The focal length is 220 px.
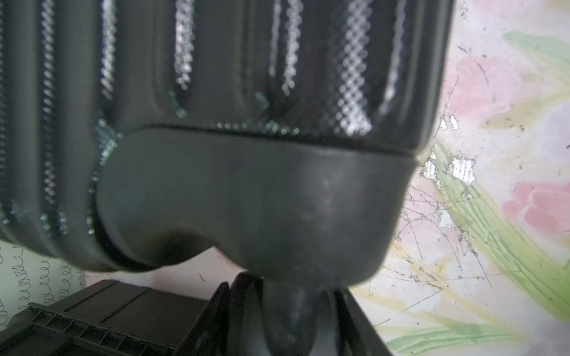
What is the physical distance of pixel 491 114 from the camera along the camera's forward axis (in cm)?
22.2

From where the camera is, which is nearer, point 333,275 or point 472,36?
point 333,275

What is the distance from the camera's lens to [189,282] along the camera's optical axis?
0.35 meters

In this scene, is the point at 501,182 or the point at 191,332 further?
the point at 501,182

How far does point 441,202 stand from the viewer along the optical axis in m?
0.24

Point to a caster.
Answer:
[287,329]

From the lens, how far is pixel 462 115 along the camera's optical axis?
229 millimetres

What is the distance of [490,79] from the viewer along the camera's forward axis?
0.719 ft

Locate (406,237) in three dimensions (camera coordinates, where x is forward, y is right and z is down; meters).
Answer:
(0.257, 0.141, 0.064)

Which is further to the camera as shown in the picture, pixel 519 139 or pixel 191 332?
pixel 519 139

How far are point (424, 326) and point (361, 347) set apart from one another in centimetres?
27.0

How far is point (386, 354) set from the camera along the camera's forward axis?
0.06 m

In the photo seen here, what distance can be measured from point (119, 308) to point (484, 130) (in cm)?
49.7

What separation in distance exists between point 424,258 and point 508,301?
0.09 metres

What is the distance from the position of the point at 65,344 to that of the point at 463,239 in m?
0.46

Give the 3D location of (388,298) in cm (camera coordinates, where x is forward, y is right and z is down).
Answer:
(27.0, 12.5, 13.7)

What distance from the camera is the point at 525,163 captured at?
0.22 meters

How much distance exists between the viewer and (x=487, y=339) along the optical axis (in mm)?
248
